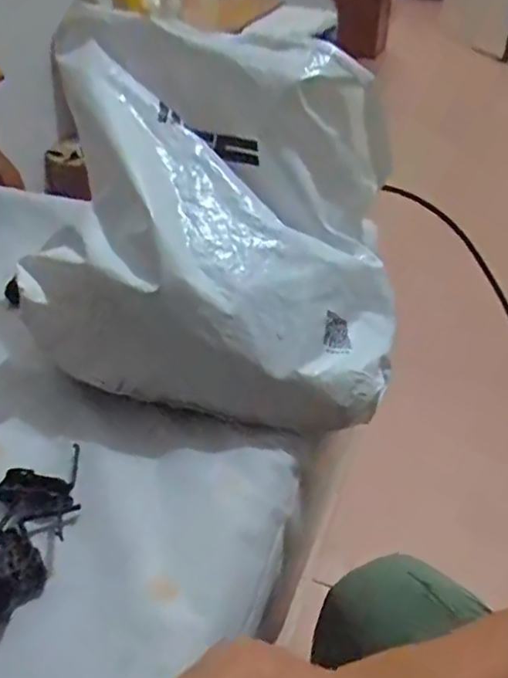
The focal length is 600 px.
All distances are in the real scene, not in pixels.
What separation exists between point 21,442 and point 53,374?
6.2 cm

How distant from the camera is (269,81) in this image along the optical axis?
1.546 feet

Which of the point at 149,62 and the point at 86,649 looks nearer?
the point at 86,649

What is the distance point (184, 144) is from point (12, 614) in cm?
34.0

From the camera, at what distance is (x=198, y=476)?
1.319ft

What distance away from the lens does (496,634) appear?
0.272 metres

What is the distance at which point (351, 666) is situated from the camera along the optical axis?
25.4 cm

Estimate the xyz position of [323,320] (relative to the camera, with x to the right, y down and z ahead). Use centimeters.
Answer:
(5.1, -1.3, 44.0)

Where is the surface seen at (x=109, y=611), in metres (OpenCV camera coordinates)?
(-0.081, 0.154, 0.329)

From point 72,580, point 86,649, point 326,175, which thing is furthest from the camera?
point 326,175

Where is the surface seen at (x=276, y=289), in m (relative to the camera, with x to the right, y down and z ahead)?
(0.016, -0.034, 0.423)

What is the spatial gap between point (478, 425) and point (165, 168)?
0.676 m

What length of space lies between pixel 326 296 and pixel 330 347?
39 mm

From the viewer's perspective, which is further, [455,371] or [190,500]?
[455,371]

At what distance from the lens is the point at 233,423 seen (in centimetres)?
43.9

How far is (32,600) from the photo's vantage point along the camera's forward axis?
332 millimetres

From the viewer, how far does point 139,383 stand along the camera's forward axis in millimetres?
442

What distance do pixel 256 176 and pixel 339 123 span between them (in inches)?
3.17

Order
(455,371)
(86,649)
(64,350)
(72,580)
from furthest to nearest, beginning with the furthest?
(455,371) > (64,350) > (72,580) > (86,649)

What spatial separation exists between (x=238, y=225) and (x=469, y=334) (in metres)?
0.465

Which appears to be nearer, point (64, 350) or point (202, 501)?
point (202, 501)

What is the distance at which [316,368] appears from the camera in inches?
16.75

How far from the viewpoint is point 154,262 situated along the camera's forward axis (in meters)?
0.410
